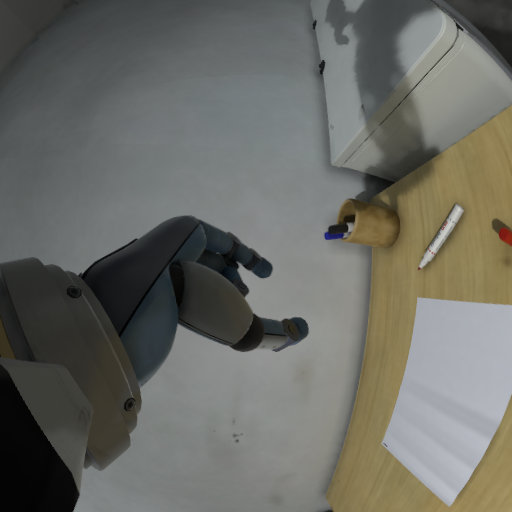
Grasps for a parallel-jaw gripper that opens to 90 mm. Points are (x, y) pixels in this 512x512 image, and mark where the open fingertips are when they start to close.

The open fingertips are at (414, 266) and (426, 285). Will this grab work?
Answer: No

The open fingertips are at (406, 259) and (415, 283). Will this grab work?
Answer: No

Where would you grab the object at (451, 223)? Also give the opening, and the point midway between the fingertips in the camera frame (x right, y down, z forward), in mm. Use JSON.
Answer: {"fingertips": [[433, 233], [449, 250]], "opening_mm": 46, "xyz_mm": [286, -22, 276]}

